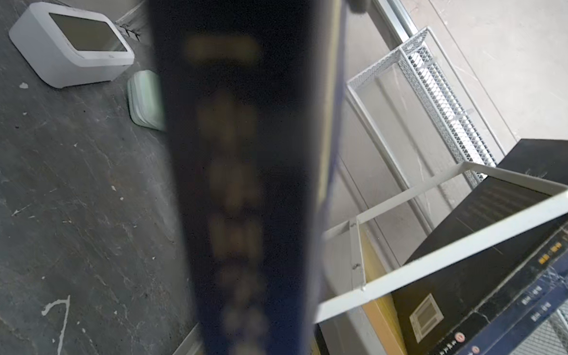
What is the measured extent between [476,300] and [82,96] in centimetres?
44.5

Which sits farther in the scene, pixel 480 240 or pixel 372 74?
pixel 372 74

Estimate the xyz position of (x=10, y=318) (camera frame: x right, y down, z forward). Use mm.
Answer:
(-188, 89, 220)

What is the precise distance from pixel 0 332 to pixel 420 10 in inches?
25.78

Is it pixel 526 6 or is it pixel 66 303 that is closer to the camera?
pixel 66 303

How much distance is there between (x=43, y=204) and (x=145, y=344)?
0.500 feet

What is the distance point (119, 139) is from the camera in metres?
0.407

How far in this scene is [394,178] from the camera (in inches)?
23.15

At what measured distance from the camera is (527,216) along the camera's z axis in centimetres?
23.4

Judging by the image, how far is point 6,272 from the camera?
0.749ft

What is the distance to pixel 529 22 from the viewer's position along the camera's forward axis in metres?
0.524

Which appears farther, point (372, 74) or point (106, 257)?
point (372, 74)

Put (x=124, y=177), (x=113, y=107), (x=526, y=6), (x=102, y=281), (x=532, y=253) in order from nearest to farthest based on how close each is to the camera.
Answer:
(x=532, y=253)
(x=102, y=281)
(x=124, y=177)
(x=113, y=107)
(x=526, y=6)

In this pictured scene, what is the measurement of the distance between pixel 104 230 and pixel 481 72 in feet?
1.944

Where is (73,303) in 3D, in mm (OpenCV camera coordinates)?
(-173, 96, 265)

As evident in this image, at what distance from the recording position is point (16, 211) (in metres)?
0.252

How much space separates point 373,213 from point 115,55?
39.0 cm

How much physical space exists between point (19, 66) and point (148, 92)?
0.496 feet

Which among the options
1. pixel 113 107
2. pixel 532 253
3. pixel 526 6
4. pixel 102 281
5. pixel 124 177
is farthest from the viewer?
pixel 526 6

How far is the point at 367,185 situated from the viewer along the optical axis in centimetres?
59.8

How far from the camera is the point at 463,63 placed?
1.799ft

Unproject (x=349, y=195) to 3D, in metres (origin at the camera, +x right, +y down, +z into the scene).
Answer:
(0.115, 0.028, 0.605)

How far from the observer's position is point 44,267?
0.254 metres
